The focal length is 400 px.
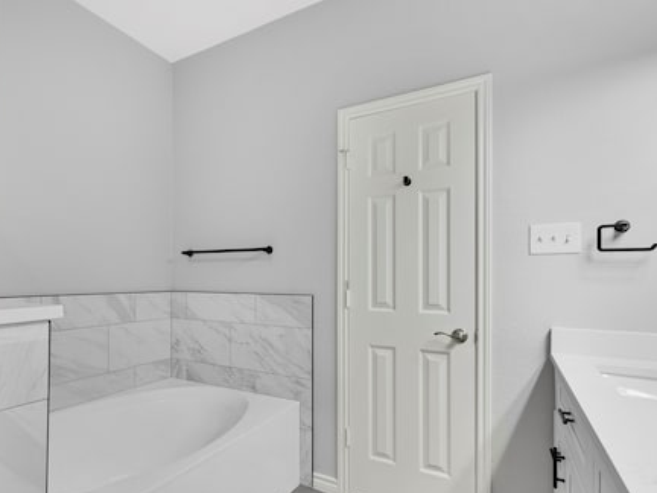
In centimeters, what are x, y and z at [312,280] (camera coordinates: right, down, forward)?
(-11, 20, 228)

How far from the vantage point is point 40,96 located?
6.41 ft

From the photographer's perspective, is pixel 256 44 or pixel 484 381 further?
pixel 256 44

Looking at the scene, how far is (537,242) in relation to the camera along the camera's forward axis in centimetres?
182

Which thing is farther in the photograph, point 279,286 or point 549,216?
point 279,286

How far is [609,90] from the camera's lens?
1.77 meters

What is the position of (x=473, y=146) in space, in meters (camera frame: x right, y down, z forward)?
(0.63, -0.43, 1.95)

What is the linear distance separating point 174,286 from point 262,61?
157 centimetres

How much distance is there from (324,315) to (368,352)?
1.02ft

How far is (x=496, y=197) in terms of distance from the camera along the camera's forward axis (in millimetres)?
1907

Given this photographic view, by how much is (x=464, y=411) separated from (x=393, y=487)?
1.81 feet

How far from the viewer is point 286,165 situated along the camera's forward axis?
2.41 m

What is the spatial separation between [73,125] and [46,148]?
224mm

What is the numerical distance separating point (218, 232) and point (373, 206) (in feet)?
3.44

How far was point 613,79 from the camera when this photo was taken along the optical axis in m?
1.77

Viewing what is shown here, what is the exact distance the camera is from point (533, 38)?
1.92m

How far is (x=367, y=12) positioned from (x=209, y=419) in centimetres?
241

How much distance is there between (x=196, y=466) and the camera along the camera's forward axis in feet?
4.69

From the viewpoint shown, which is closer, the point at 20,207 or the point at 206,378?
the point at 20,207

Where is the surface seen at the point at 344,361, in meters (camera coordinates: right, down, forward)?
(0.07, 0.62, 2.16)

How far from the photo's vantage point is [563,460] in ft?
4.63
